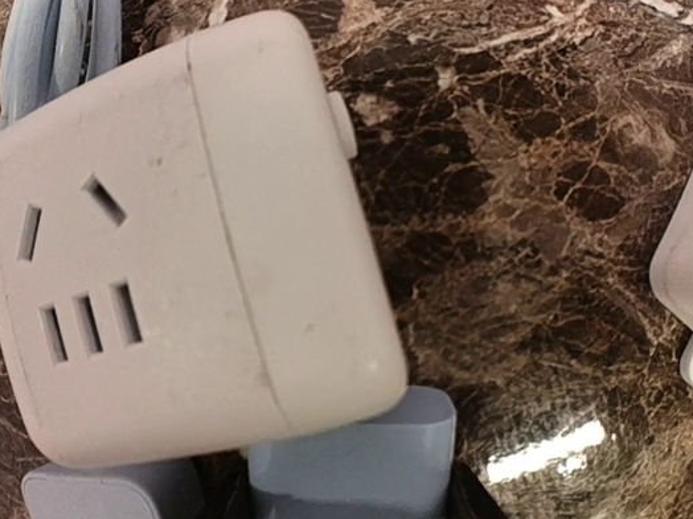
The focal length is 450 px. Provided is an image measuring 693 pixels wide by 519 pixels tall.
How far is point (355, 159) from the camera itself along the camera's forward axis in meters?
0.106

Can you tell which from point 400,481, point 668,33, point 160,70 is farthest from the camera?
point 668,33

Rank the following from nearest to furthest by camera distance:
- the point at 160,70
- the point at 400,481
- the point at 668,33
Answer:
the point at 160,70, the point at 400,481, the point at 668,33

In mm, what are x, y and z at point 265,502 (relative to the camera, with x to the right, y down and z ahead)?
(-14, 44, 73)

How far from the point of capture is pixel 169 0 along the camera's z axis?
0.111 metres

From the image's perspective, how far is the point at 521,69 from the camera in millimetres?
104

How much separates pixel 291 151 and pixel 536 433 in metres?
0.094

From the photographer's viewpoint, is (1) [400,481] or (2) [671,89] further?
(2) [671,89]

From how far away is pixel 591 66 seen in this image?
4.02 inches

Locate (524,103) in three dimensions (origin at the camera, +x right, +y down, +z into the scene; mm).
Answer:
(45, -39, 104)

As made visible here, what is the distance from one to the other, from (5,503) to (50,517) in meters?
0.066

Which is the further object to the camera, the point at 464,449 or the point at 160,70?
the point at 464,449

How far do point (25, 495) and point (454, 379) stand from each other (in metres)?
0.110

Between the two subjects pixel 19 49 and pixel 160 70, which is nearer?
pixel 160 70

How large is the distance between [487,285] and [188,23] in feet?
0.349

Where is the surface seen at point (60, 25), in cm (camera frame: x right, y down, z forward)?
(-7.0, -5.7, 8.6)

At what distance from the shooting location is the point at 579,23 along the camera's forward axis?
10.2 centimetres

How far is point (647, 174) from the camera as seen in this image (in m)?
0.101

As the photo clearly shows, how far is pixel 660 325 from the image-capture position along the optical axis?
0.329 feet

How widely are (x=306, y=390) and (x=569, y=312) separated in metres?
0.079

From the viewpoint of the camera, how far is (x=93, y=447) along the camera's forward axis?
52 mm

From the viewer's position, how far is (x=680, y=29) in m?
0.100
